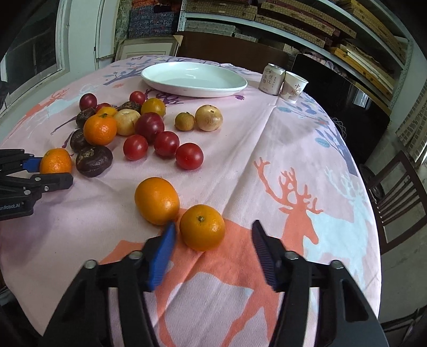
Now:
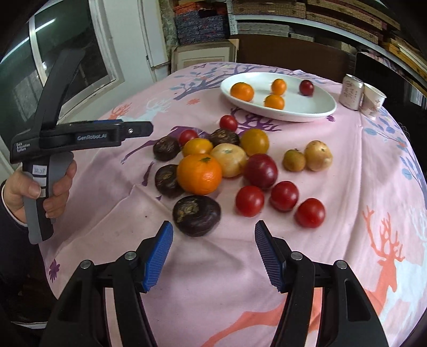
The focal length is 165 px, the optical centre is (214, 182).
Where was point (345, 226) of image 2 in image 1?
[231, 172]
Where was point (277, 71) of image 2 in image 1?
[205, 62]
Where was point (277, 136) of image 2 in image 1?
[177, 107]
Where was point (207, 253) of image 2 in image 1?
[96, 190]
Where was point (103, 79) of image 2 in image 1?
[51, 68]
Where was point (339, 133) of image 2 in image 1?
[245, 107]
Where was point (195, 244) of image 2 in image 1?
[89, 184]
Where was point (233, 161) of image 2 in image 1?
[128, 120]
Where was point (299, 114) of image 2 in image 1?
[199, 88]
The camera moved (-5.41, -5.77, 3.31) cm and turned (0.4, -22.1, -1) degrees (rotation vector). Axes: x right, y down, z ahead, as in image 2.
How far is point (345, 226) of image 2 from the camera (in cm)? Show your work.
In image 1: (231, 172)
Lens distortion: too large to triangulate
Depth by eye ≈ 13.2 cm
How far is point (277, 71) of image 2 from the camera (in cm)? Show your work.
In image 1: (205, 62)
Lens distortion: too large to triangulate
Depth by eye ≈ 45.1 cm
